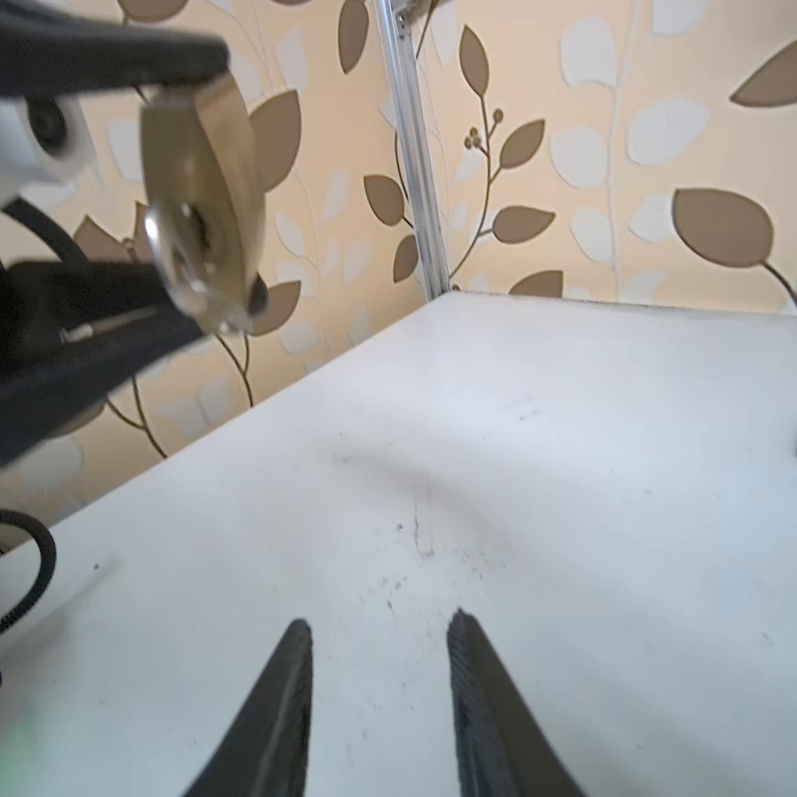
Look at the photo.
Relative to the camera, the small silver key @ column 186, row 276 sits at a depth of 3.8 in.
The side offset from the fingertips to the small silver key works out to 1.6 in to the left.
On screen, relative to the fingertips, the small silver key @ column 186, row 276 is higher.
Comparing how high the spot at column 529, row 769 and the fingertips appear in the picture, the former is lower.
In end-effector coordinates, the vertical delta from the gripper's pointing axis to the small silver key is 2.5 in up.
